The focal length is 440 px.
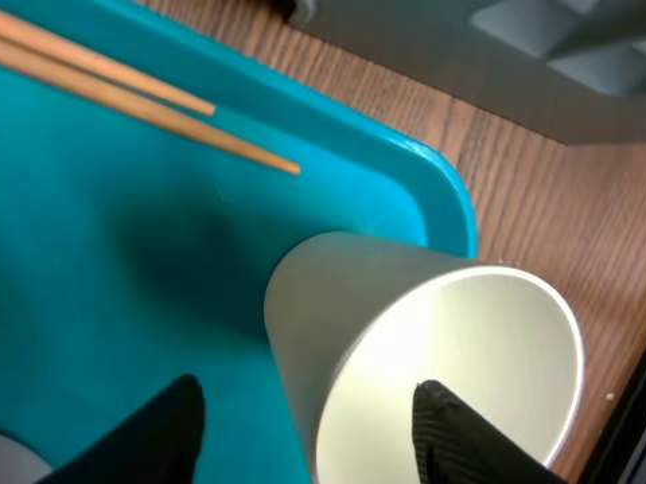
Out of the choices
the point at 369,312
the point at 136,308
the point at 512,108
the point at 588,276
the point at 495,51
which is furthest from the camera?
the point at 588,276

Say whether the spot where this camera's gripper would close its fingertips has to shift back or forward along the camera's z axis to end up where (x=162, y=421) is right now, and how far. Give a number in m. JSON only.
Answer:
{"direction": "back", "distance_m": 0.025}

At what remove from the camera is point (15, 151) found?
0.129 metres

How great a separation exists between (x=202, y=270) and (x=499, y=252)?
13.9 cm

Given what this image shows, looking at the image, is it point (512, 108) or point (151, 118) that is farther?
point (512, 108)

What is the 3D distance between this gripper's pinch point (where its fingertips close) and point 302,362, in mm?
13

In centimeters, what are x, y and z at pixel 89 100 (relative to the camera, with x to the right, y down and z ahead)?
(-7.2, -4.4, 13.3)

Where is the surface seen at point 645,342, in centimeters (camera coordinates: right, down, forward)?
(19.5, 6.1, 26.7)

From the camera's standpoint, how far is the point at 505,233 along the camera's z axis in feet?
0.687

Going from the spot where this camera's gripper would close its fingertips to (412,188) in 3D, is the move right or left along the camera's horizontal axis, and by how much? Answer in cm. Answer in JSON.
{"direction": "right", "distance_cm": 4.0}

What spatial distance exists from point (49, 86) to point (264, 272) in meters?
0.092

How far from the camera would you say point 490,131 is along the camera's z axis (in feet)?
0.632

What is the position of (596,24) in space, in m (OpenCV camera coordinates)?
(0.065, -0.052, 0.105)

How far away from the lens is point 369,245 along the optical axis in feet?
0.456

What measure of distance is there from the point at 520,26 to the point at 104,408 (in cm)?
18.2

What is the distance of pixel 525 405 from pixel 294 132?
0.374 ft

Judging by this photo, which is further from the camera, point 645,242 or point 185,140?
point 645,242

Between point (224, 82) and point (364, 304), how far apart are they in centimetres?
8.6

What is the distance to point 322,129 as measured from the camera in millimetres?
154

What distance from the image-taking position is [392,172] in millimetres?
172

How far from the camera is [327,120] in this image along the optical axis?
0.150 meters

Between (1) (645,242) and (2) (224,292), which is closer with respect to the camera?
(2) (224,292)

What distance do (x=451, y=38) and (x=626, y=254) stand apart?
183 mm

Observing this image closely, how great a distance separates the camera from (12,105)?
0.415 ft

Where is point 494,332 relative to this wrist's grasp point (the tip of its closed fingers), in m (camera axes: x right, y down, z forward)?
(0.055, -0.007, 0.038)

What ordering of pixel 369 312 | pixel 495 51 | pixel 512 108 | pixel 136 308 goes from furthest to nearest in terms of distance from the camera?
pixel 512 108 → pixel 136 308 → pixel 495 51 → pixel 369 312

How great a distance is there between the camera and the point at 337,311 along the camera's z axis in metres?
0.105
